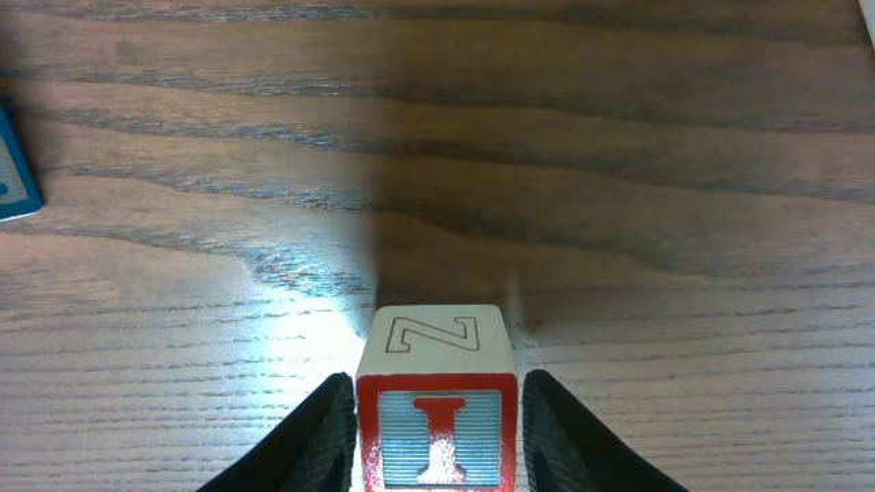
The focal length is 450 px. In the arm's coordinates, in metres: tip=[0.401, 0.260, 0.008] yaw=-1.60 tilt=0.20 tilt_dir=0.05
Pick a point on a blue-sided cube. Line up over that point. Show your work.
Blue-sided cube: pixel (25, 202)
Where the gripper would land: (432, 406)
Offset right in the image ≈ -0.091 m
Offset up in the image ≈ 0.042 m
Image right, in the arm's axes = (cos(yaw), sin(yaw)) = (cos(-1.60), sin(-1.60)) = (-0.029, -1.000)
Image up, in the arm's axes = (-sin(yaw), cos(yaw)) = (1.000, -0.029)
Move = offset right × image right + offset up × image up = -0.091 × (-0.029, -1.000) + 0.042 × (1.000, -0.029) = (0.045, 0.090) m
Target = tip + move = (0.401, 0.260) + (0.045, 0.090) = (0.446, 0.350) m
Distance to move = √(0.045² + 0.090²) = 0.101 m
Lined up before moving (within 0.02 m)? 0.101 ≥ 0.02, so no
